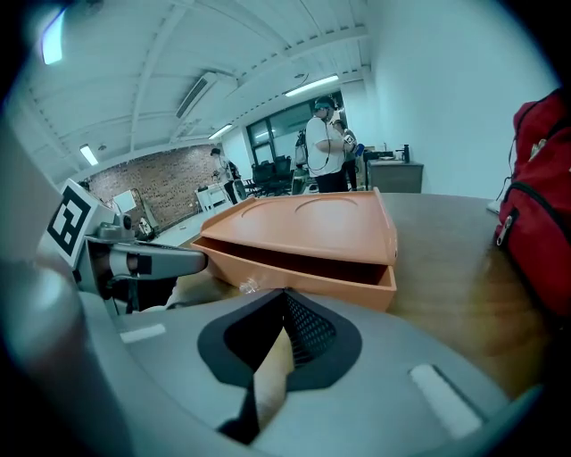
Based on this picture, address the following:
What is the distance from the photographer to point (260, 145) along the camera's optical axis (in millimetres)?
4437

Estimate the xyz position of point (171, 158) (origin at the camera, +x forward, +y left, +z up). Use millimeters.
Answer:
(3518, 3929, 2274)

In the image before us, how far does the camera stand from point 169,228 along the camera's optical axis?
374.6 cm

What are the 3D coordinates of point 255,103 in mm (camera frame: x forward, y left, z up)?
(3162, 917, 3585)

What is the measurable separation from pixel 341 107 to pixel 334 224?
4.196 meters

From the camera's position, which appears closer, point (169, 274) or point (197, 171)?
point (169, 274)

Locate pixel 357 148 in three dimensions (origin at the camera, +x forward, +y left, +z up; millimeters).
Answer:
(1145, -700, 755)

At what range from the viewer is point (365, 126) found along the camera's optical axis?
2478 millimetres

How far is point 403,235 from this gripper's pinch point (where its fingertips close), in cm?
22.3

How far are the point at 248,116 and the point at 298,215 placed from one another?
17.397 feet

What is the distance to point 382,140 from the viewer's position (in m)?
2.119

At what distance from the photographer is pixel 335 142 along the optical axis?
113.9 centimetres

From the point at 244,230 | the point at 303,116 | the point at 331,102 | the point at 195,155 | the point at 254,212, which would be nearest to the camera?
the point at 244,230

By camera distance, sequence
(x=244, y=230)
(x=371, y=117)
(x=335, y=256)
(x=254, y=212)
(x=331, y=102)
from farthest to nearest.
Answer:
1. (x=371, y=117)
2. (x=331, y=102)
3. (x=254, y=212)
4. (x=244, y=230)
5. (x=335, y=256)

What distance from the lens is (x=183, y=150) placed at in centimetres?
378.7

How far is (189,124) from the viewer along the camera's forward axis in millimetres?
2786

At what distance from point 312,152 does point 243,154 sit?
4.311 metres

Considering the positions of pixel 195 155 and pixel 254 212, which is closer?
pixel 254 212

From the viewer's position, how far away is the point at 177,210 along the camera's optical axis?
3.928m

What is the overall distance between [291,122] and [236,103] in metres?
1.703

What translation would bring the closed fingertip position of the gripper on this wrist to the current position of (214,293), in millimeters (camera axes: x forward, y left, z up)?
(62, 97, -46)

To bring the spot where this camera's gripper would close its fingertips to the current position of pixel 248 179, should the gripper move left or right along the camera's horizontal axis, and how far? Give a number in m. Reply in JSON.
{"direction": "left", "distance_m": 1.432}

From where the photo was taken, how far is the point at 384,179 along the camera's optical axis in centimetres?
101.1

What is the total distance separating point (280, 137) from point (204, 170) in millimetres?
3132

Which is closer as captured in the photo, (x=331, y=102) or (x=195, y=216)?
(x=331, y=102)

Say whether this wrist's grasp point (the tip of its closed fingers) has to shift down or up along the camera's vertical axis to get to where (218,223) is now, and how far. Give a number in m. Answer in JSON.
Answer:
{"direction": "up", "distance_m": 0.055}

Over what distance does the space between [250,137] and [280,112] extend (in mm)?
1500
